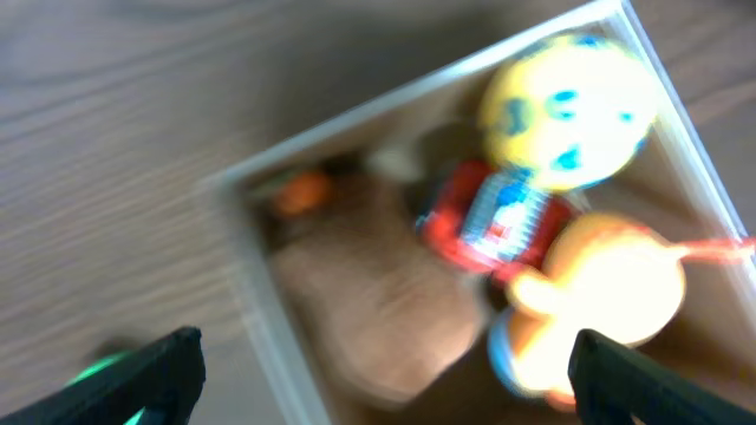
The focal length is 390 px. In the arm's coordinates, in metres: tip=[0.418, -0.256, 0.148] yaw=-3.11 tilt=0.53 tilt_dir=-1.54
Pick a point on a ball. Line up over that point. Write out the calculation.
Ball: pixel (568, 111)
Going straight down, the gripper lands at: (378, 307)
Gap right in the picture ≈ 0.074 m
Gap up in the picture ≈ 0.079 m
Picture right, in the arm's axes = (cos(yaw), sin(yaw)) = (cos(-3.11), sin(-3.11)) = (-1.000, -0.032)
Picture up, in the arm's axes = (-sin(yaw), cos(yaw)) = (0.032, -1.000)
Move = gap right × picture right + gap up × picture up = 0.074 × (-1.000, -0.032) + 0.079 × (0.032, -1.000) = (-0.071, -0.081) m
Target = tip + move = (0.418, -0.256) + (-0.071, -0.081) = (0.347, -0.337) m
Length of the move = √((-0.071)² + (-0.081)²) = 0.108 m
Already lined up (within 0.02 m)? 0.108 ≥ 0.02, so no
